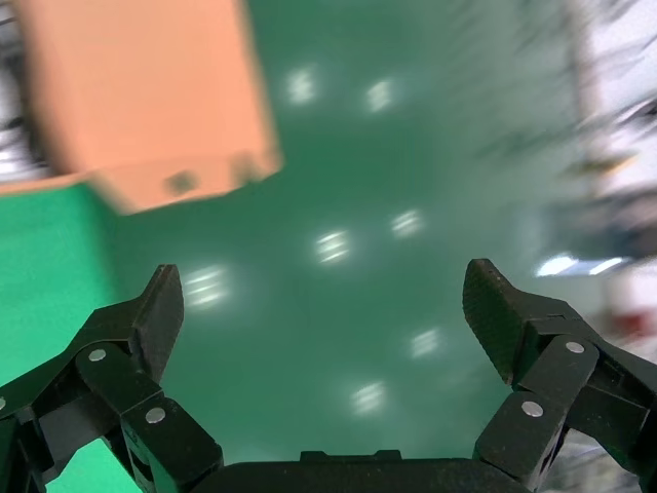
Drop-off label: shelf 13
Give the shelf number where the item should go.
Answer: The item should go on shelf 13.
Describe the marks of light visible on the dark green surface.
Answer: The dark green surface has several small, blurry whitish patches of reflected light, some of them striped.
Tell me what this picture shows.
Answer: A black two-fingered gripper is open above a shiny dark green surface, with a flat orange object at the upper left, a bright green area at the left and blurred clutter at the right.
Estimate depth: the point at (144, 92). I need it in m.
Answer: The point at (144, 92) sits about 0.443 m away.
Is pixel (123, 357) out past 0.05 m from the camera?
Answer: yes
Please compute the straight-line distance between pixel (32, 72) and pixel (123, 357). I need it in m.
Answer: Roughly 0.419 m in a straight line.
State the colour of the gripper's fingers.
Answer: The gripper's fingers are black.
